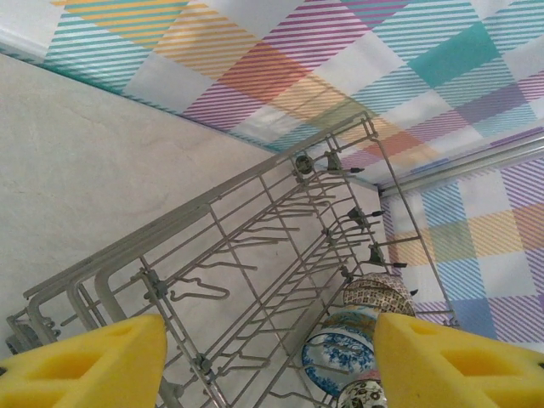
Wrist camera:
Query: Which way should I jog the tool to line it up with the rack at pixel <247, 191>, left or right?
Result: Left.
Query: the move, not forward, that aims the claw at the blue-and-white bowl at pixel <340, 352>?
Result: 4.0 inches right, 12.5 inches down.
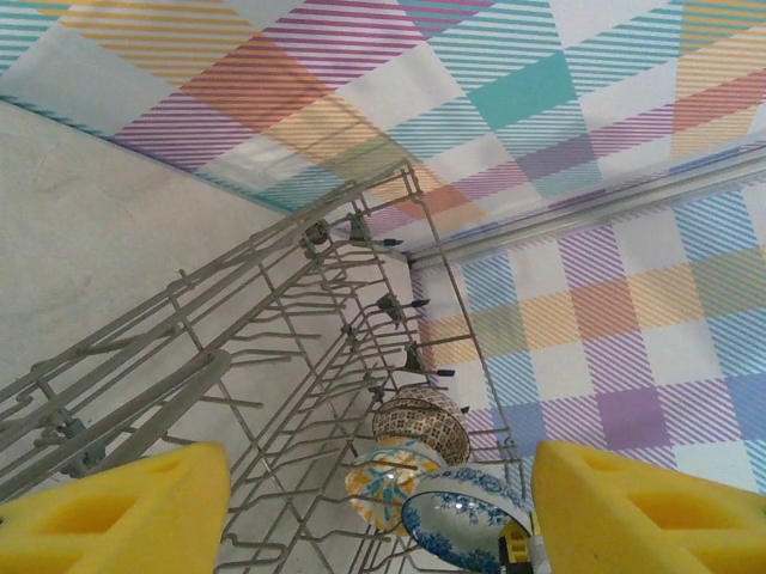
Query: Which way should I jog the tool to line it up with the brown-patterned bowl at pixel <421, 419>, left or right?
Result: Right.
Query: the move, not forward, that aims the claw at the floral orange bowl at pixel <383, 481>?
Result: 0.3 inches right, 11.7 inches down.
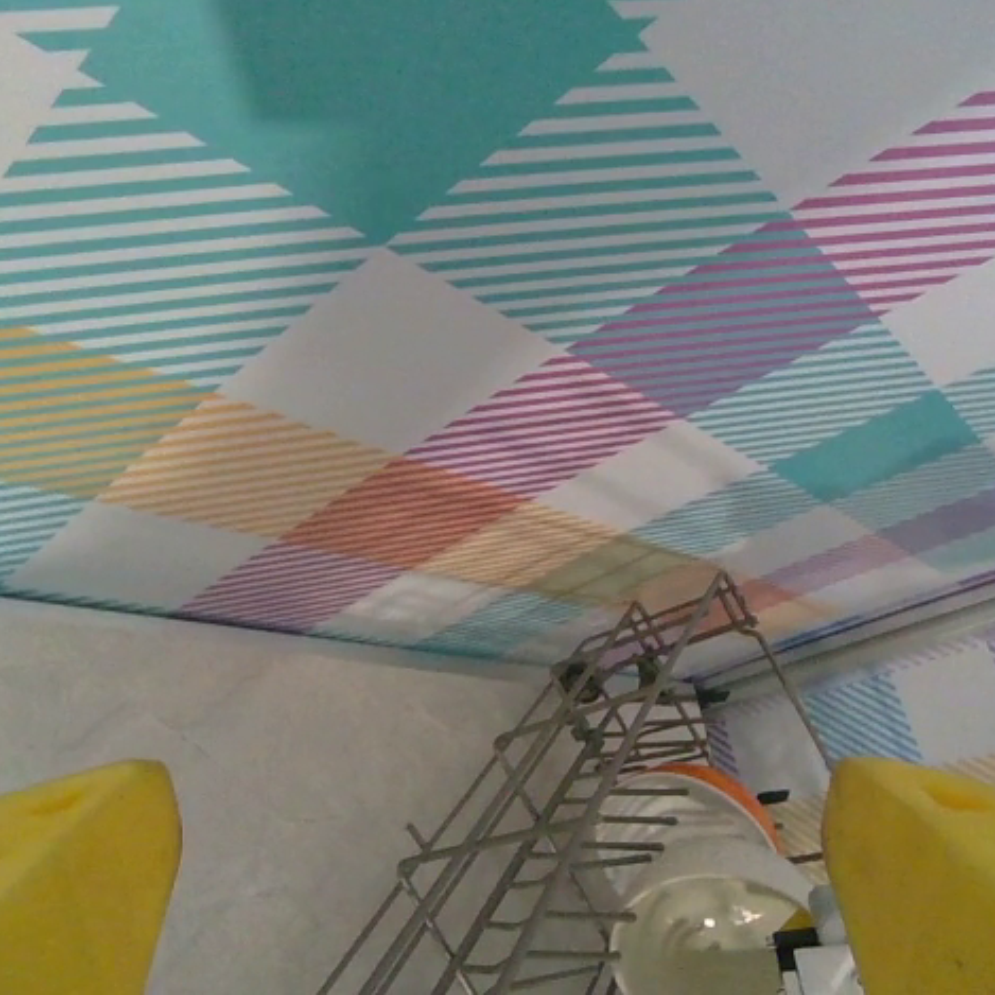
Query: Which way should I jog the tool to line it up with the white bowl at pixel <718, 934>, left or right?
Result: Right.
